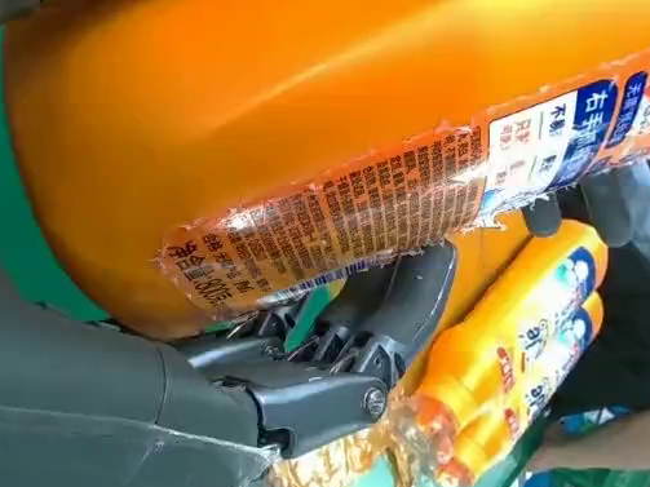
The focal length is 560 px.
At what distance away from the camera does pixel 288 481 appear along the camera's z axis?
42.0 cm

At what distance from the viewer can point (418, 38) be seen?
9.2 cm

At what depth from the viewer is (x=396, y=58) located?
93mm

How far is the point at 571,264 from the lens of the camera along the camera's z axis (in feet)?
1.706

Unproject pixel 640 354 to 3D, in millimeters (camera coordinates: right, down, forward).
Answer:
(349, 123, 609)

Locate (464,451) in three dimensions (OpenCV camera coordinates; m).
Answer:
(0.128, 0.191, 0.513)

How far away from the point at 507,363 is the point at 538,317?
0.054 metres

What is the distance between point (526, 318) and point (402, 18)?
443 mm

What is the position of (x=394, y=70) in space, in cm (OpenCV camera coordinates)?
(1.2, -2.9, 9.3)

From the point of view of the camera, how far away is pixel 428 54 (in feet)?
0.305

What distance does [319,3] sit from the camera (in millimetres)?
93

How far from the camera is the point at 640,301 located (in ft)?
1.996

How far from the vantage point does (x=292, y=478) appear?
422mm

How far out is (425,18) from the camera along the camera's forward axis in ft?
0.299

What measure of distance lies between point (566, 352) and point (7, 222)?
51.5 cm
